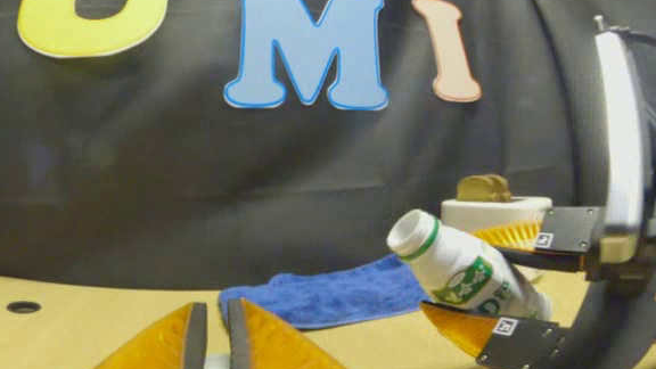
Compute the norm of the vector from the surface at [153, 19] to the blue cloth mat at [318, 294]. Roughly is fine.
615mm
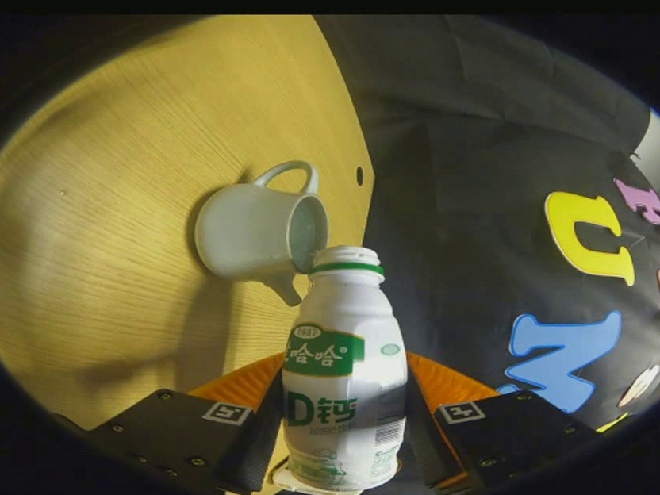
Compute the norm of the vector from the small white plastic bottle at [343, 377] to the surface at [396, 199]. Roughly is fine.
738mm
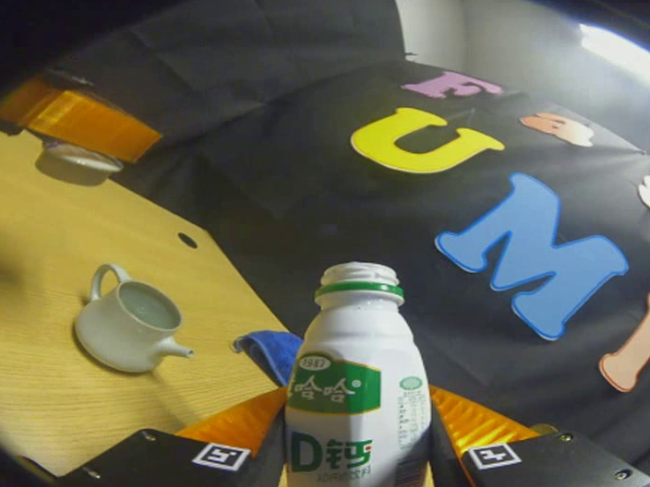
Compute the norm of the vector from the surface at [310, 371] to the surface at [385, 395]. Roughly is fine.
29mm
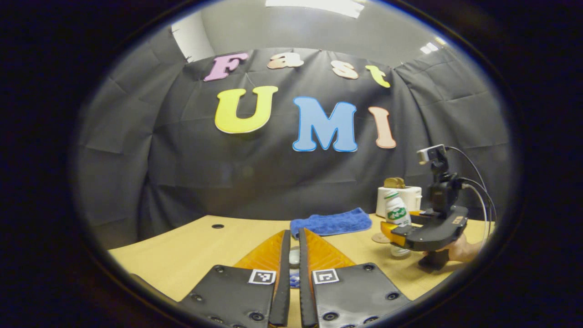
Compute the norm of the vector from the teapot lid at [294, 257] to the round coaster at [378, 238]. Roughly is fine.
490mm
